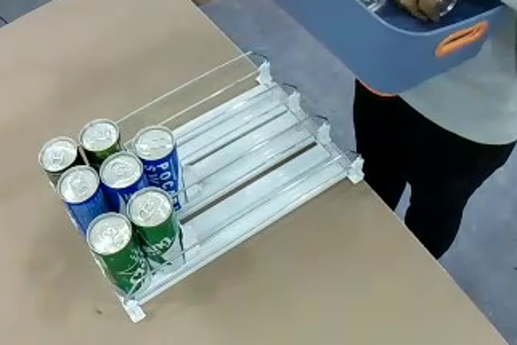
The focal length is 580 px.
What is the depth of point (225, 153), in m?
0.835
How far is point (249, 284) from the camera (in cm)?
74.8
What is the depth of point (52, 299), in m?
0.740
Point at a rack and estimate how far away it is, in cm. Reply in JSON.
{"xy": [260, 156], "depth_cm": 83.1}
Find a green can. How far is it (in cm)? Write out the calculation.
Pixel: (114, 244)
Opposite edges: (100, 263), (138, 243)
Apparent span = √((138 - 100)² + (263 - 243)²) = 43 px
Actual span ≈ 4.9 cm
Distance = focal length · actual span / apparent span = 580 · 4.9 / 43 = 66.1 cm
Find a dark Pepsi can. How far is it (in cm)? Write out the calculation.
Pixel: (121, 172)
Opposite edges: (115, 152), (128, 201)
Apparent span = √((128 - 115)² + (201 - 152)²) = 51 px
Actual span ≈ 6.0 cm
Distance = focal length · actual span / apparent span = 580 · 6.0 / 51 = 68.2 cm
